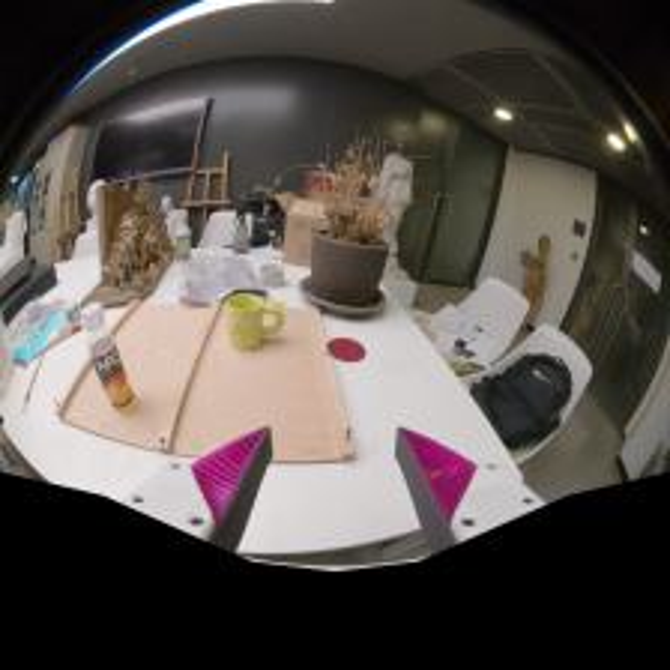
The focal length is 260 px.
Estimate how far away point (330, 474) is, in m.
0.332
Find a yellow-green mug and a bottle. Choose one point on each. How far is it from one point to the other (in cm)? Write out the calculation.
Yellow-green mug: pixel (246, 312), depth ≈ 48.5 cm
Bottle: pixel (240, 240), depth ≈ 105.9 cm
Gap in the image plane ≈ 45.0 cm
Depth gap = 105.9 - 48.5 = 57.4 cm
Straight-line distance = √(gap in the image plane² + depth gap²) = √(45.0² + 57.4²) = 72.9 cm
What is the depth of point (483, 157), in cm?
265.0
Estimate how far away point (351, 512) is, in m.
0.283
